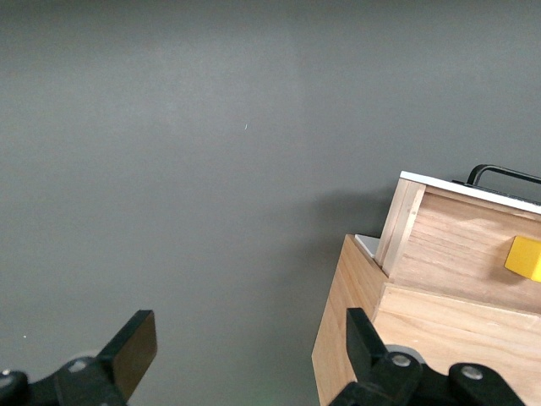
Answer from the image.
Is the yellow block @ (x=522, y=261) less than 0.2 metres from where the fingers end? Format: JSON
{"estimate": false}
